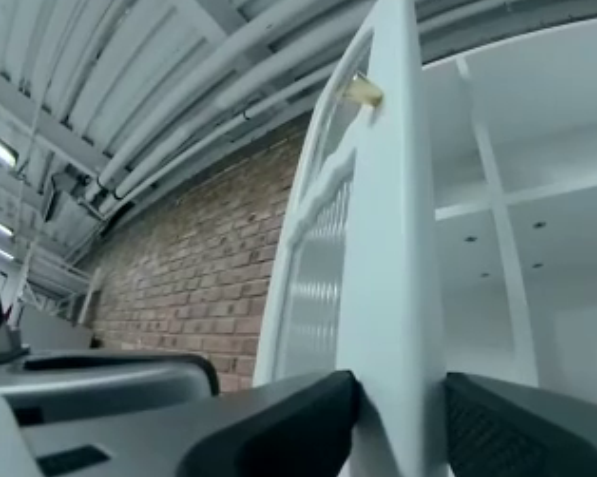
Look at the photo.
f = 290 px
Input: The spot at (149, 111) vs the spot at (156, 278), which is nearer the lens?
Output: The spot at (156, 278).
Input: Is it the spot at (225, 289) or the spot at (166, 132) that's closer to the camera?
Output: The spot at (225, 289).
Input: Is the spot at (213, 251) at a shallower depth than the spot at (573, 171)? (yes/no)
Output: No.
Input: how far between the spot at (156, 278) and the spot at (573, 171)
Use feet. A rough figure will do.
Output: 6 ft.
